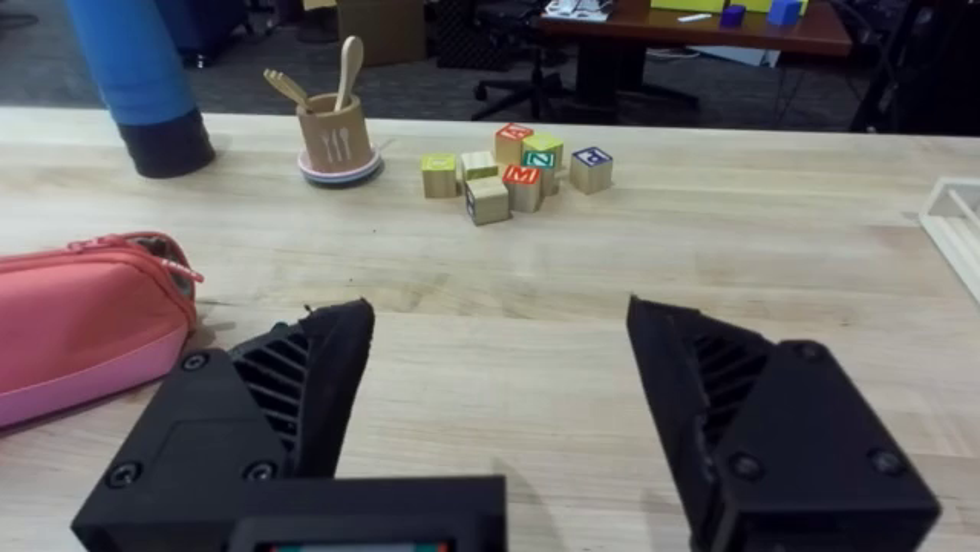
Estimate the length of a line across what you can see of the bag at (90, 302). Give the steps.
Physical size ≈ 9.4 cm
Edge pixels: (79, 243), (108, 395)
Size in the image = √((108 − 79)² + (395 − 243)²) = 155 px
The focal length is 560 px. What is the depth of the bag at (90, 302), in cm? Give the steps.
Distance = focal length × physical size / size in the image = 560 × 9.4 / 155 = 34.0 cm
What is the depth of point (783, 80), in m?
2.844
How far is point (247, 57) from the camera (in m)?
3.183
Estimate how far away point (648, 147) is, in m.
0.596
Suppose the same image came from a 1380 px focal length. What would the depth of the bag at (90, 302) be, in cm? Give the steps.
Distance = focal length × physical size / size in the image = 1380 × 9.4 / 155 = 83.7 cm
